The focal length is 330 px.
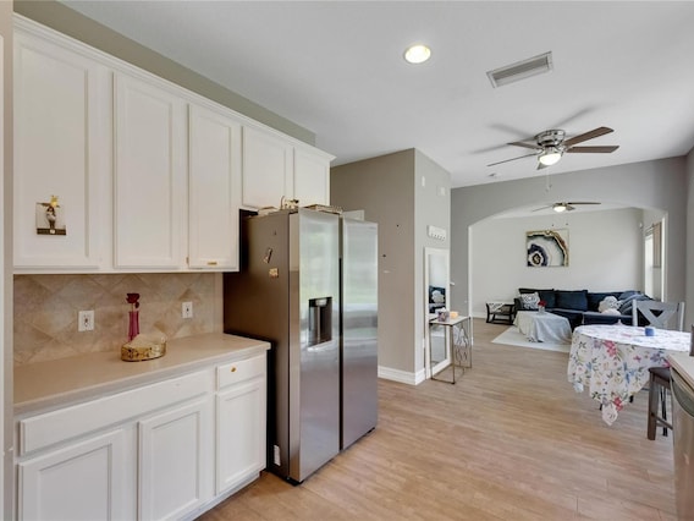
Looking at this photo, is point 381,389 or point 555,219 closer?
point 381,389

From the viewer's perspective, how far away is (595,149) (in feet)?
10.6

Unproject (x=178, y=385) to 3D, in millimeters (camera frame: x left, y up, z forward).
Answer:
(862, -646, 1711)

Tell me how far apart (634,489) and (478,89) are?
116 inches

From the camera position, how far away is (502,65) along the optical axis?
2206 millimetres

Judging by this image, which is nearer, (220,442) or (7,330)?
(7,330)

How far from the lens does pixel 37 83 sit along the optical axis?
148 cm

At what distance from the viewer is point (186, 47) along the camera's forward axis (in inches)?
82.5

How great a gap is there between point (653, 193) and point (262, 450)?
5490 millimetres

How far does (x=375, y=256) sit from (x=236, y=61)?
1.73 meters

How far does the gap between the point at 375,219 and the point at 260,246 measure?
2.15 meters

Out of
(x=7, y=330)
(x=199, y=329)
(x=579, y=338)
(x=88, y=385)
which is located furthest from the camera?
(x=579, y=338)

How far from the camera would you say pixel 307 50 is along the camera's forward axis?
2099 mm

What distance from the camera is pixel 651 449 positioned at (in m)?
2.44

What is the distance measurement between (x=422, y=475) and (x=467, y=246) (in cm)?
435

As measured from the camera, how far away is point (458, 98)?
8.74 ft

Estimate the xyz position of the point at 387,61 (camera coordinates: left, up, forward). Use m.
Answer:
(-0.28, 1.34, 2.19)

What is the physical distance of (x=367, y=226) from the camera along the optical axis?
2681 mm

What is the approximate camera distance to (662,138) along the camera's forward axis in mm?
3473

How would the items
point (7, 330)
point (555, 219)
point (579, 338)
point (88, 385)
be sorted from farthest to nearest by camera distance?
point (555, 219), point (579, 338), point (88, 385), point (7, 330)

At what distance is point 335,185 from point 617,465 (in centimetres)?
397

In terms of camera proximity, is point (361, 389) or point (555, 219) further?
point (555, 219)

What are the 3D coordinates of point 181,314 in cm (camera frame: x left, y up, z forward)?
(115, -38, 231)
